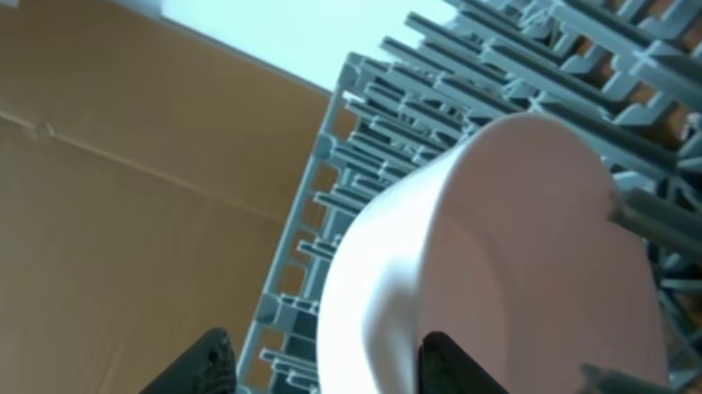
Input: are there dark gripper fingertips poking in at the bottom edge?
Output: yes, two of them
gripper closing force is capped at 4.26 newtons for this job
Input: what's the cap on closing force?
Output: the closing force is capped at 4.26 newtons.
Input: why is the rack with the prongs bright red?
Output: it isn't red, it's grey
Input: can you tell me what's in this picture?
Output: a pale, rounded dish sits in a grey pronged rack, with a brown surface on the left and black gripper tips at the bottom.
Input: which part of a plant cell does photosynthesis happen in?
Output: the chloroplast
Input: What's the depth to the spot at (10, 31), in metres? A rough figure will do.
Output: around 0.64 m
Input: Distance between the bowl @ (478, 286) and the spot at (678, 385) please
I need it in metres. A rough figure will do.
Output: around 0.10 m
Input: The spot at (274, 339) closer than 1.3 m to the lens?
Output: yes
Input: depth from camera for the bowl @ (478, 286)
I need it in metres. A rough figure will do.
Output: around 0.16 m
